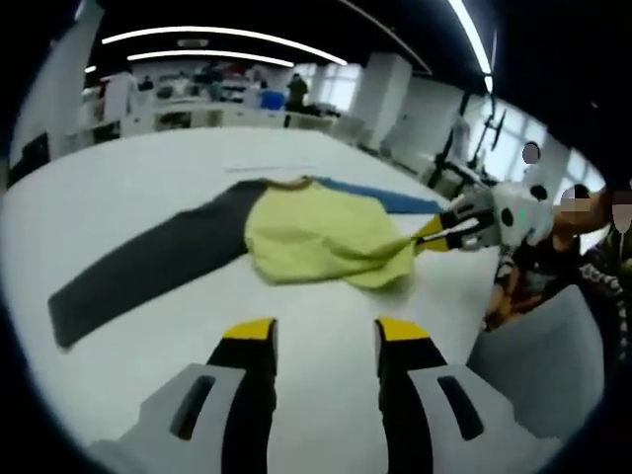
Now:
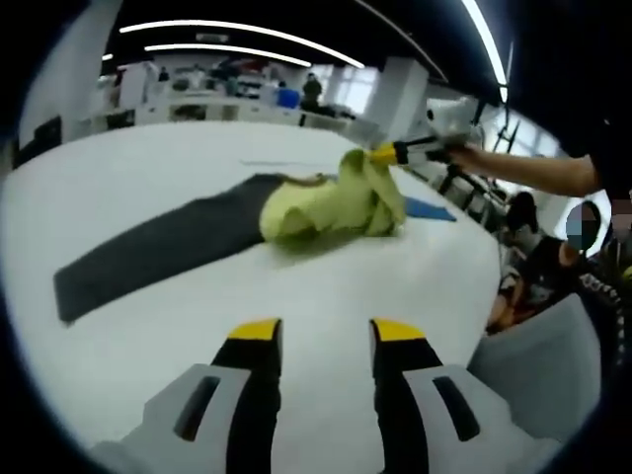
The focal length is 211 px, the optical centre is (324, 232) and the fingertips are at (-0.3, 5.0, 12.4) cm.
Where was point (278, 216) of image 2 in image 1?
[265, 223]
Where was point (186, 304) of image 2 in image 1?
[177, 319]
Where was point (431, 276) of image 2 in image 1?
[425, 274]
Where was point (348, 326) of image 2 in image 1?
[347, 329]
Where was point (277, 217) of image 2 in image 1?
[264, 225]
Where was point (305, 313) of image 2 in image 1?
[299, 320]
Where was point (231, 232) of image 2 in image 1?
[218, 243]
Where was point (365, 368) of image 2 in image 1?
[368, 370]
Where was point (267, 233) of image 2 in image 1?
[254, 242]
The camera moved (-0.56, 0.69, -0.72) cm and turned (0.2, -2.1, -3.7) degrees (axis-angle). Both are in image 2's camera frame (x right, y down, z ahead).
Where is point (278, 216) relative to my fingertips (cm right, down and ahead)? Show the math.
In image 1: (265, 223)
Lens distortion: small
With the camera's turn undone = (265, 223) rotated by (-0.2, 2.1, 3.7) degrees = (274, 220)
Disparity in x = 274 − 278 = -4 px, too small to triangulate
Depth ≈ 31.3 cm
Right of the camera = (x − centre x) × depth ÷ focal length = (278 − 324) × 31.3 ÷ 211 = -6.8 cm
Down from the camera = (y − centre y) × depth ÷ focal length = (216 − 232) × 31.3 ÷ 211 = -2.4 cm
Offset = (right, down, depth) − fingertips = (-6.8, -2.4, 31.3) − (-0.3, 5.0, 12.4) = (-6.5, -7.4, 18.9) cm
Between the fingers? no
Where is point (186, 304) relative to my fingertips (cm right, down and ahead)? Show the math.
In image 1: (177, 319)
Lens distortion: too large to triangulate
Depth ≈ 16.2 cm
Right of the camera ≈ -13.3 cm
Down from the camera ≈ 6.9 cm
Offset = (right, down, depth) − fingertips = (-13.3, 6.9, 16.2) − (-0.3, 5.0, 12.4) = (-13.0, 1.9, 3.8) cm
Between the fingers? no
